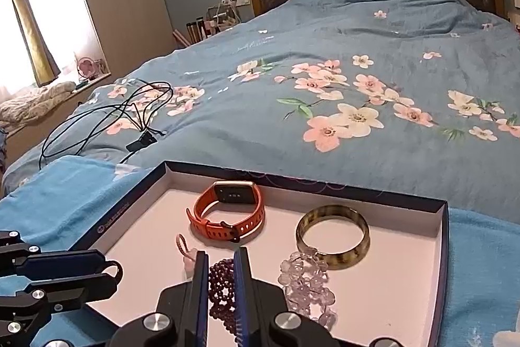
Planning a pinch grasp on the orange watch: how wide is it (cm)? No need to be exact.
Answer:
7
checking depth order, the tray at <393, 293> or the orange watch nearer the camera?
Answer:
tray
